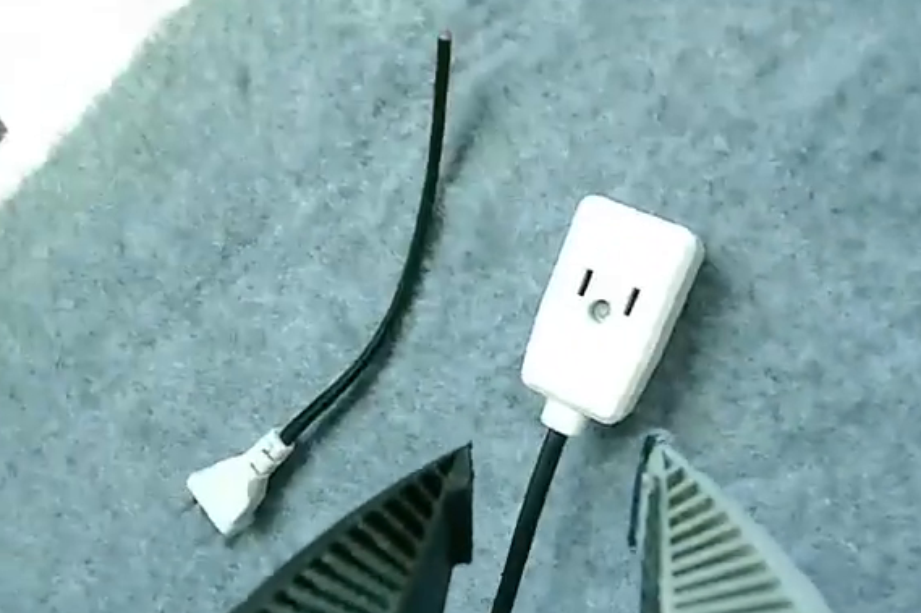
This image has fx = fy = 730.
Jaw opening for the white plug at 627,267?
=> 1.2 inches.
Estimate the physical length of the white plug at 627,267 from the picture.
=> 2.2 inches.
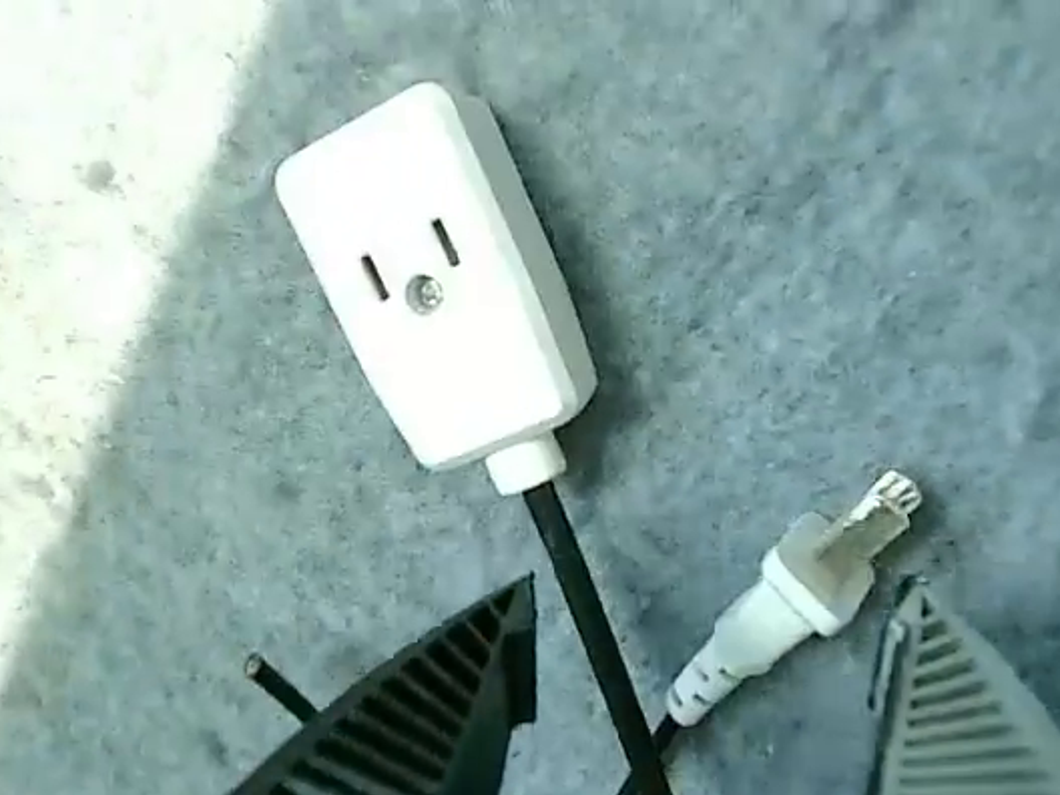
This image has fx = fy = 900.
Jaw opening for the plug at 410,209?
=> 1.3 inches.
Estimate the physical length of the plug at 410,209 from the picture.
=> 2.2 inches.
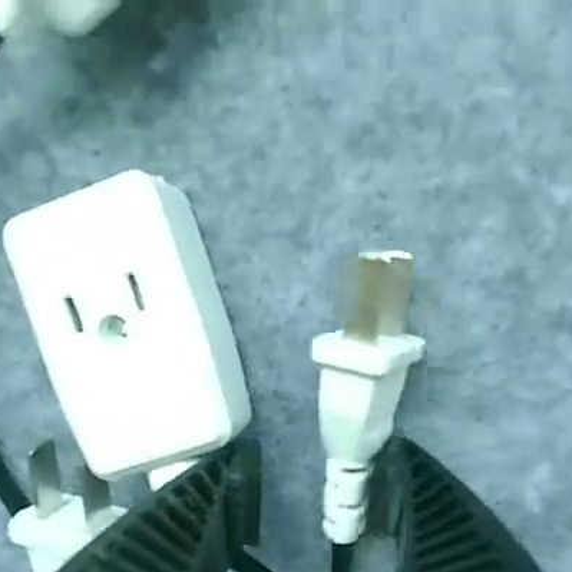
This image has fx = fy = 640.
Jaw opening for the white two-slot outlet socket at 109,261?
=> 1.3 inches.
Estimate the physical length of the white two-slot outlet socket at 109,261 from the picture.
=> 1.9 inches.
